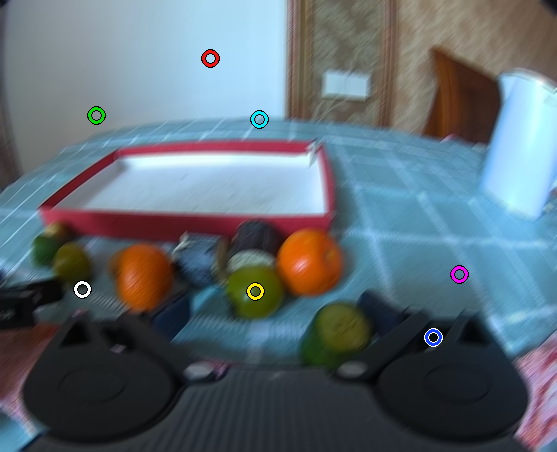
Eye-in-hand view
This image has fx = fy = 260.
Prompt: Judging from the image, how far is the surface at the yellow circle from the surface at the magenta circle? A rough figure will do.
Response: I'd say 7 inches.

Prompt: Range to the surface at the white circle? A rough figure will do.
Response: The surface at the white circle sits about 6 inches away.

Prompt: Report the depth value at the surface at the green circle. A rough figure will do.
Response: It's roughly 29 inches from the lens.

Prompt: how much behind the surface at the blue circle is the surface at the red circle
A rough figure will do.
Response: I'd say 25 inches.

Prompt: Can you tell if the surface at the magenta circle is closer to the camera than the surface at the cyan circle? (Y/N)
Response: Y

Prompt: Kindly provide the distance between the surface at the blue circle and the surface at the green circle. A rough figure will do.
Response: About 43 inches.

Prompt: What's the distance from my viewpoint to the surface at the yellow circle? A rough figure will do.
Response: It's 5 inches away.

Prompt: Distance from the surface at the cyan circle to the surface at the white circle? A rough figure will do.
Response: ~22 inches

